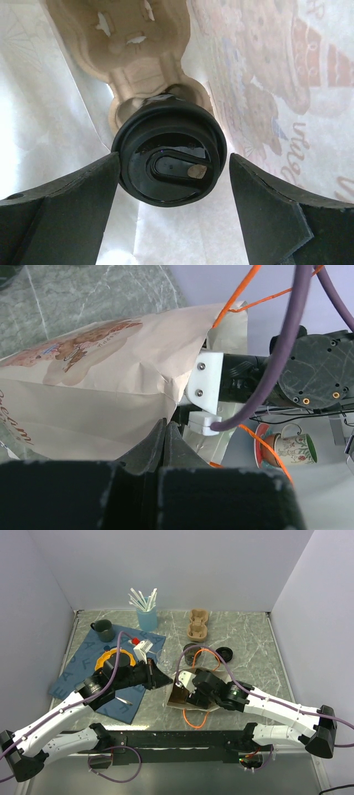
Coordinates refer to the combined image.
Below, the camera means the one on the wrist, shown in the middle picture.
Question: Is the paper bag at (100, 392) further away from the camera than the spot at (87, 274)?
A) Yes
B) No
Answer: B

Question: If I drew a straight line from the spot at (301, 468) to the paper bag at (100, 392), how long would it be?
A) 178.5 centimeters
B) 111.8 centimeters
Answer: B

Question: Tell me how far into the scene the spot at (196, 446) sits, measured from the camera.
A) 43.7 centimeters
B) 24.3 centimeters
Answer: B

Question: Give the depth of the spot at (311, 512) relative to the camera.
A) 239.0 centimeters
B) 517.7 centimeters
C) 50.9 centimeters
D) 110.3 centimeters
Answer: D

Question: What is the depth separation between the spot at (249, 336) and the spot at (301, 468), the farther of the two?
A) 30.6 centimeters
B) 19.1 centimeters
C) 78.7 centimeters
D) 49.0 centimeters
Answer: A

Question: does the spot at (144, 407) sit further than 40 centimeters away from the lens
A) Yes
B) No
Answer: B

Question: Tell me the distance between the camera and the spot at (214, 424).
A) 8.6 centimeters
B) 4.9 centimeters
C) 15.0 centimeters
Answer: C

